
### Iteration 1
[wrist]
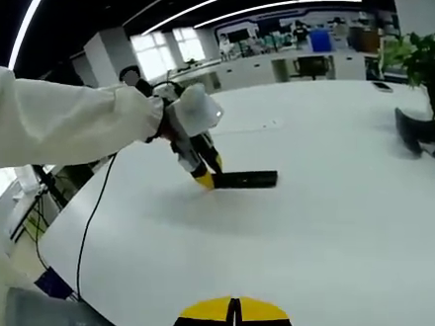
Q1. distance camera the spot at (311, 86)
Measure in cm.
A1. Roughly 84.2 centimetres.

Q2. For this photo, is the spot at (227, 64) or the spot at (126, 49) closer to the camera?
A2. The spot at (227, 64).


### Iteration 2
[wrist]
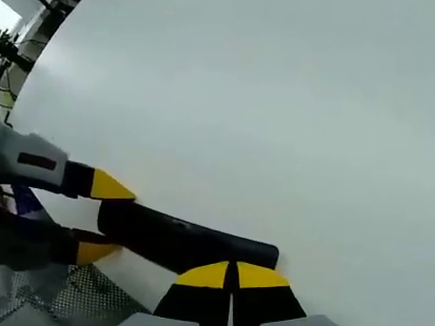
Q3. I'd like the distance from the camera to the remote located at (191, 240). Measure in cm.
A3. Roughly 14.9 centimetres.


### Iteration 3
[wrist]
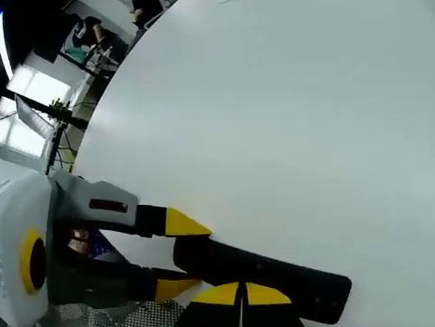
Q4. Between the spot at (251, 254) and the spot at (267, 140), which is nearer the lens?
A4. The spot at (251, 254).

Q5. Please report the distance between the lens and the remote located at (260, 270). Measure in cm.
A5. Roughly 12.2 centimetres.

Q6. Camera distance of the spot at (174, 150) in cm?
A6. Roughly 22.8 centimetres.


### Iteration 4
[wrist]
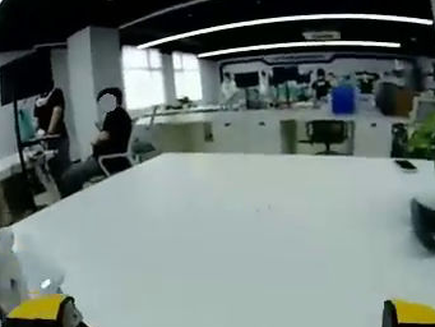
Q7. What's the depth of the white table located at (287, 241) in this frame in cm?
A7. Roughly 50.4 centimetres.


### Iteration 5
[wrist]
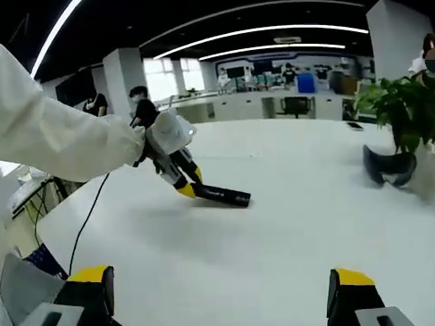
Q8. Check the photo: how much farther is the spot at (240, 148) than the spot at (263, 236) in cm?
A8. Roughly 40.7 centimetres.

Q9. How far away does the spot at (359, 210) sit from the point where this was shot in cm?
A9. Roughly 30.5 centimetres.

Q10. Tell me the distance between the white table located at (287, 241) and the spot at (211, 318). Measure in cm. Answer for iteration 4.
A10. Roughly 23.4 centimetres.


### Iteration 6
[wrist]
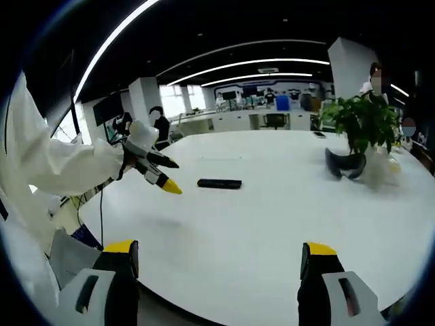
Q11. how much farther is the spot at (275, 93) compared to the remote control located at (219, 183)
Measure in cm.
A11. Roughly 383.3 centimetres.

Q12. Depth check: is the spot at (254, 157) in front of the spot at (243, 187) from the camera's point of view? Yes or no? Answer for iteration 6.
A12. No.

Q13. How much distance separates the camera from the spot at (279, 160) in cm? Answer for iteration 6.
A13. Roughly 55.5 centimetres.

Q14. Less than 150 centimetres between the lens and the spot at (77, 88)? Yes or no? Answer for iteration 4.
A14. No.

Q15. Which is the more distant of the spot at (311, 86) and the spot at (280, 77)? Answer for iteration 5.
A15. The spot at (280, 77).

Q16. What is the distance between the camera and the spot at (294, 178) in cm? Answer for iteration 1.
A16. Roughly 37.4 centimetres.

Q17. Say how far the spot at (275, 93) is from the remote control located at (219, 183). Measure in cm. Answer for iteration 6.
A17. Roughly 525.9 centimetres.

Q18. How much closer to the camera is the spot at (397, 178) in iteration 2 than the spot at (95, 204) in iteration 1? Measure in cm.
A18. 45.0 centimetres.

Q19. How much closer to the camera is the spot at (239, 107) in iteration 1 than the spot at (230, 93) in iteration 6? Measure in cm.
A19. 362.2 centimetres.

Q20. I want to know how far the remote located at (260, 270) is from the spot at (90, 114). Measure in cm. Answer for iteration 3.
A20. Roughly 259.6 centimetres.

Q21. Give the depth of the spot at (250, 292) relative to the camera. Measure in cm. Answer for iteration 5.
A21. Roughly 21.7 centimetres.

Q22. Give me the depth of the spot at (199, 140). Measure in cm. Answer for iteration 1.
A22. Roughly 40.2 centimetres.

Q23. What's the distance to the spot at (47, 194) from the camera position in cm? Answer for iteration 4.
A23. Roughly 216.9 centimetres.

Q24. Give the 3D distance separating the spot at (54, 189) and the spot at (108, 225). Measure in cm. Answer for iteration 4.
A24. Roughly 204.7 centimetres.

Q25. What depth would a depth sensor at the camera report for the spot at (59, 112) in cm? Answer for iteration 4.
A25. Roughly 243.4 centimetres.

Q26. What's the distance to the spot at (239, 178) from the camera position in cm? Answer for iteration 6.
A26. Roughly 49.3 centimetres.

